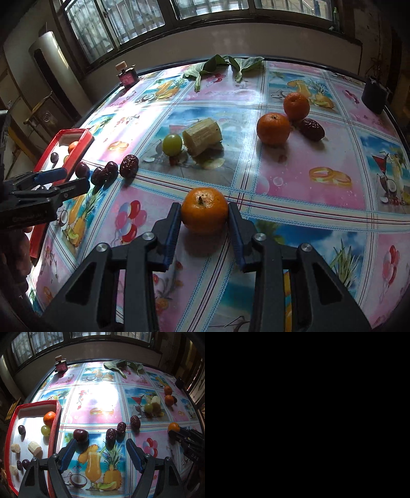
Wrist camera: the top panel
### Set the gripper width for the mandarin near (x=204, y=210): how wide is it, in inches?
1.3 inches

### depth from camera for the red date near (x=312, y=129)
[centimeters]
14.2 centimeters

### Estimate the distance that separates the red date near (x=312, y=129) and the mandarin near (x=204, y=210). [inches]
5.7 inches

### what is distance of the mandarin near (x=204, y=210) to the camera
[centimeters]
10.1 centimeters

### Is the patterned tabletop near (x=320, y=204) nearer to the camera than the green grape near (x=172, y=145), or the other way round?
the patterned tabletop

